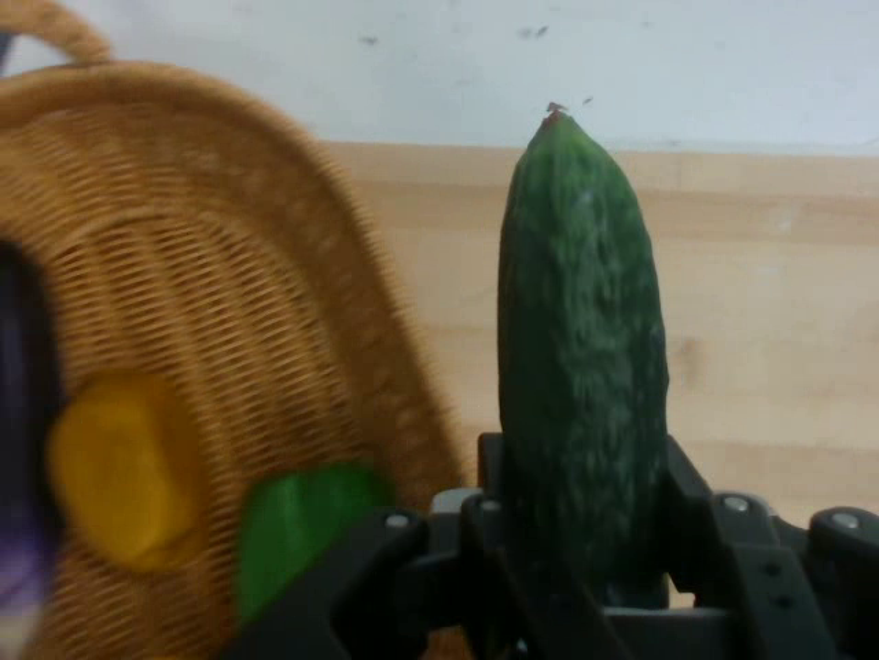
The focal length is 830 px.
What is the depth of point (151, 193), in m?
0.41
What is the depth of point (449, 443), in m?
0.33
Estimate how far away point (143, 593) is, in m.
0.38
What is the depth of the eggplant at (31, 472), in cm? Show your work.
Real size ≈ 16.4 cm
Opposite edges: (31, 263), (31, 629)
Size in pixels = 629 - 263 = 366 px
Distance from the camera = focal length · real size / size in pixels = 830 · 16.4 / 366 = 37.2 cm
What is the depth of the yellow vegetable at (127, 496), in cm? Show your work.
Real size ≈ 8.6 cm
Opposite edges: (127, 371), (127, 567)
Size in pixels = 567 - 371 = 196 px
Distance from the camera = focal length · real size / size in pixels = 830 · 8.6 / 196 = 36.4 cm
